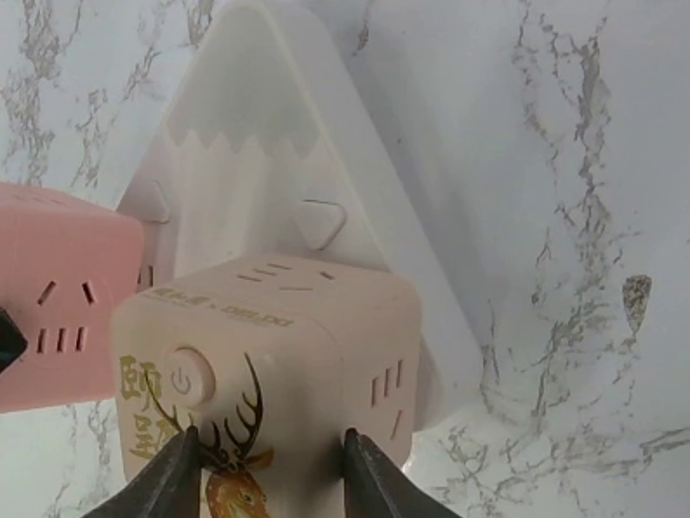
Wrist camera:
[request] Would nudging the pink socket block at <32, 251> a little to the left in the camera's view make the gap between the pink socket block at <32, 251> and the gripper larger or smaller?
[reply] larger
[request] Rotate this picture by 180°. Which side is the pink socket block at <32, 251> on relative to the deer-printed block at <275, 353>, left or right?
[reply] right
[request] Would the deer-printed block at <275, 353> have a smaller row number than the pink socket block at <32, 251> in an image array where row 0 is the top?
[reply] no
